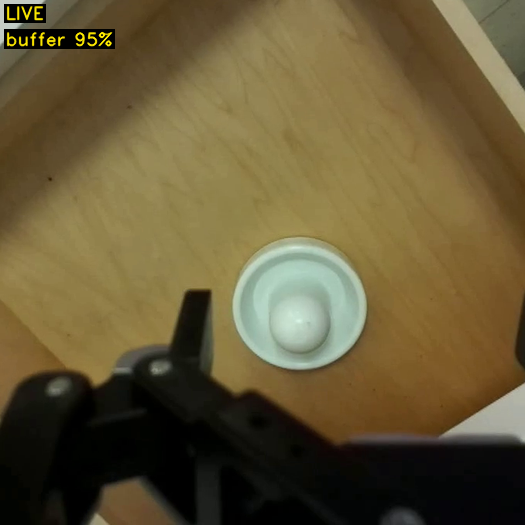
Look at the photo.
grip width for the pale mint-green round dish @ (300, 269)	100 millimeters
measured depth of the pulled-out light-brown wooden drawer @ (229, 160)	415 millimeters
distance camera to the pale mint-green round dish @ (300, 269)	420 millimeters
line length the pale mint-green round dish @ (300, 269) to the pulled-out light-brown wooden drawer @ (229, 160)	95 millimeters
